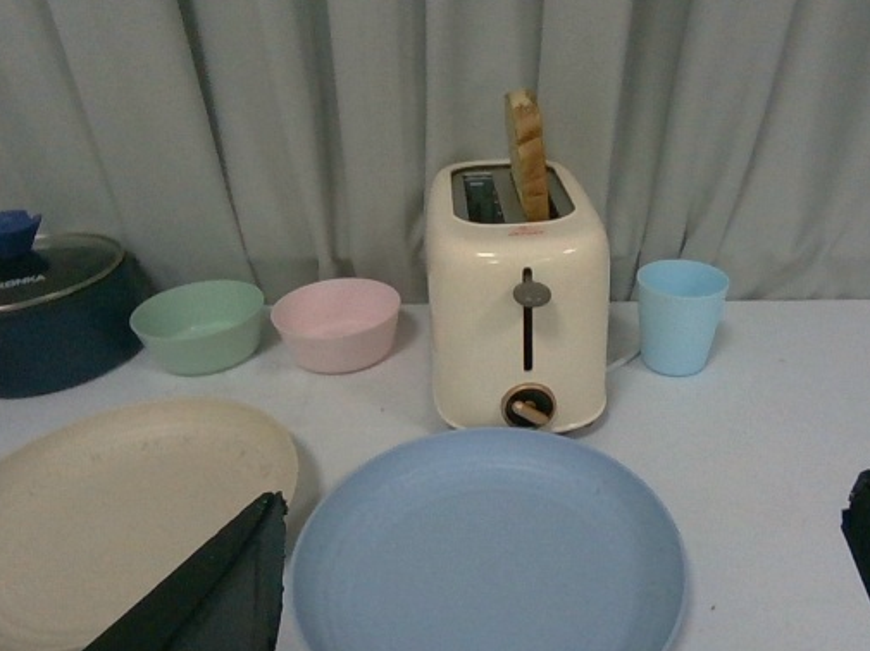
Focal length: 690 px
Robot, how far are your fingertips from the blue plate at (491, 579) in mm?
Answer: 328
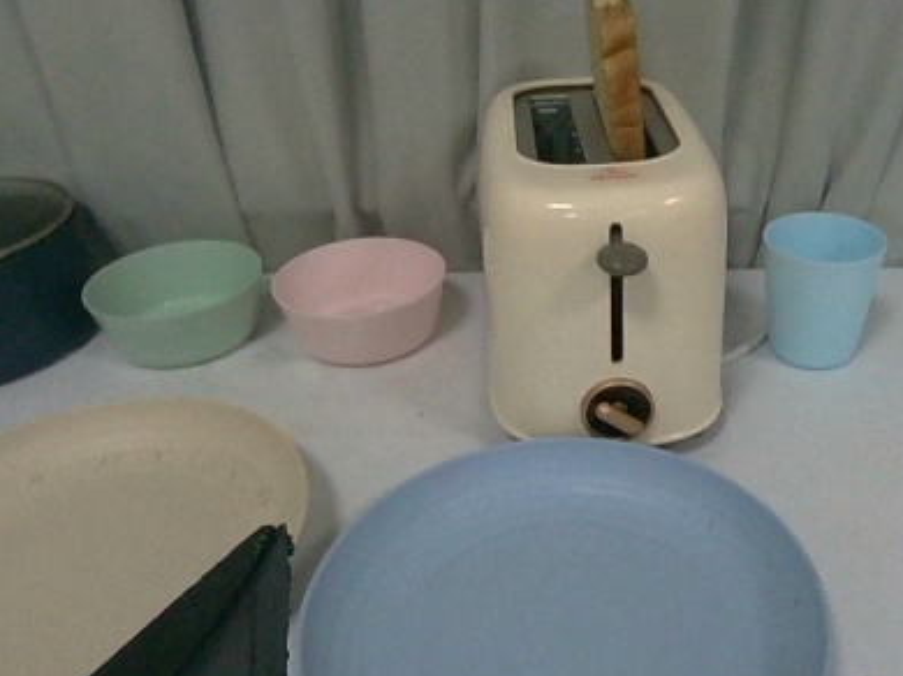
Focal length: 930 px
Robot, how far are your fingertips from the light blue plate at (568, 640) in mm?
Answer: 329
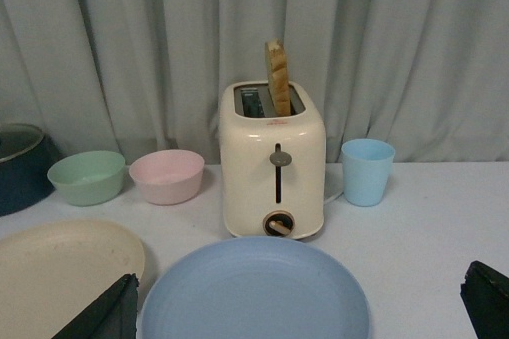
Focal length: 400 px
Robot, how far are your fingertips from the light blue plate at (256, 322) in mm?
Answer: 330
